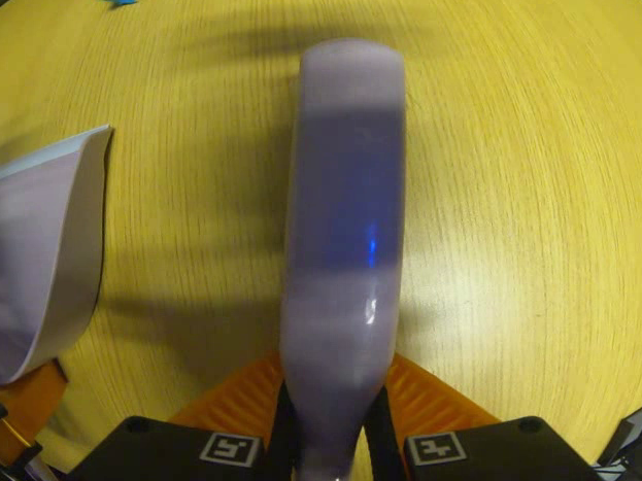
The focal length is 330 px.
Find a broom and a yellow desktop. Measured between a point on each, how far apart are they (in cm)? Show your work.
Broom: at (342, 230), depth ≈ 9.7 cm
Yellow desktop: at (589, 149), depth ≈ 14.1 cm
Gap in the image plane ≈ 15.5 cm
Depth gap = 14.1 - 9.7 = 4.4 cm
Distance = sqrt(gap in the image plane^2 + depth gap^2) = sqrt(15.5^2 + 4.4^2) = 16.1 cm
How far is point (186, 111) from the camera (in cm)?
16.0
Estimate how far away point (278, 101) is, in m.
0.16
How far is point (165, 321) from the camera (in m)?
0.15
